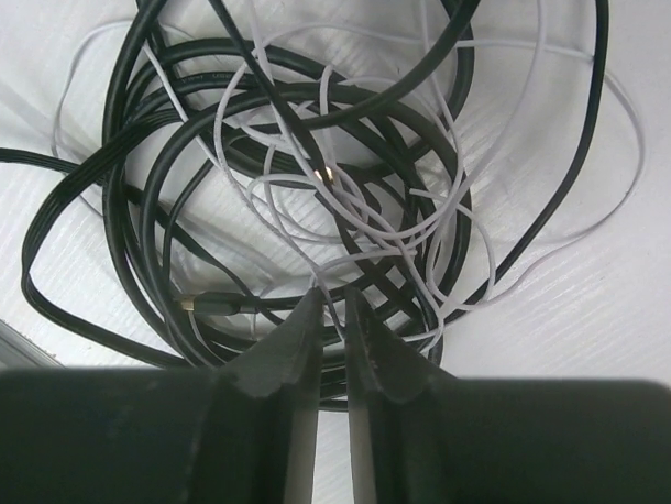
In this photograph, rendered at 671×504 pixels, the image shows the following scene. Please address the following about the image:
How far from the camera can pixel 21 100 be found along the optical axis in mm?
170

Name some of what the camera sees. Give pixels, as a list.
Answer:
- white strand (361, 252)
- looped cords (257, 86)

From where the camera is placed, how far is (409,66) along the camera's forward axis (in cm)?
15.0

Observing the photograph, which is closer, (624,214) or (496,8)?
(496,8)

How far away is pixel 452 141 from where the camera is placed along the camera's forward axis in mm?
155

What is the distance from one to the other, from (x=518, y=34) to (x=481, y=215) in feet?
0.209

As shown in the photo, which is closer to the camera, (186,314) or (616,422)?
(616,422)

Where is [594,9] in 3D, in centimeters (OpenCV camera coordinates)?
(8.4, -7.8, 13.8)

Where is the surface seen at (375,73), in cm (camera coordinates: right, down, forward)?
(1.4, -6.3, 15.2)

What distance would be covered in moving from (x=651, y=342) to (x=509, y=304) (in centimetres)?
6.4

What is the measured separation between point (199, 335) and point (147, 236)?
0.055 metres

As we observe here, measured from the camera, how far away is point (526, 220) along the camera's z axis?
0.168 m

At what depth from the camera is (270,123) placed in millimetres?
150

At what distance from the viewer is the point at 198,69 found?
158mm

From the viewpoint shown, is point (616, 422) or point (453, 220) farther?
point (453, 220)

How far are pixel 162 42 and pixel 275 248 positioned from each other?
87mm

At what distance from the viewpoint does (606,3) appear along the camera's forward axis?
0.130m

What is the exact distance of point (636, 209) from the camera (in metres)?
0.161
